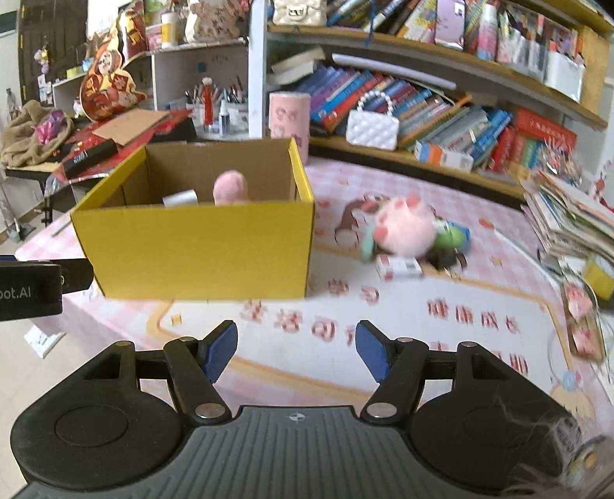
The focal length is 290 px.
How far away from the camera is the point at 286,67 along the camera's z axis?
63.8 cm

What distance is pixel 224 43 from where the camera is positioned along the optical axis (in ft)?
2.079

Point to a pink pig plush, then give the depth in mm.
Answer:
(404,228), 350 mm

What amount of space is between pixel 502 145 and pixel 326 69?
1.630 feet

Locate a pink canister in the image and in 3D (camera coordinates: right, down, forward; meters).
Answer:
(290, 118), at (-0.032, -0.269, 0.558)

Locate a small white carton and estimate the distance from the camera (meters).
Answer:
(400,267), 0.350 meters

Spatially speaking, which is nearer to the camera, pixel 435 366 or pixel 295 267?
pixel 435 366

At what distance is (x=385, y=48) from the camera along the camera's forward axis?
1.954 feet

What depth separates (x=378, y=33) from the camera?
0.557m

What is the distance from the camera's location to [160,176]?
40.9 centimetres

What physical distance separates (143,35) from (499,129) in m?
1.124

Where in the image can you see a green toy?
(448,237)

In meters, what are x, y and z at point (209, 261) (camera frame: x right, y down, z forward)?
(-0.092, 0.011, 0.266)

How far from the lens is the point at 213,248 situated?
0.257m

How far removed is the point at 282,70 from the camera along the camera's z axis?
2.111 ft

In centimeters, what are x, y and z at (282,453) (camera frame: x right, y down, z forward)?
(-0.4, 3.7, 4.3)

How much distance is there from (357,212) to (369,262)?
0.132 meters

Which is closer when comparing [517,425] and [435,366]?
[517,425]

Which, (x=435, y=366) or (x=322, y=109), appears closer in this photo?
(x=435, y=366)

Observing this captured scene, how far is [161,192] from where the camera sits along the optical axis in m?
0.425

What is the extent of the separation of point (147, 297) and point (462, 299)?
37.8 cm
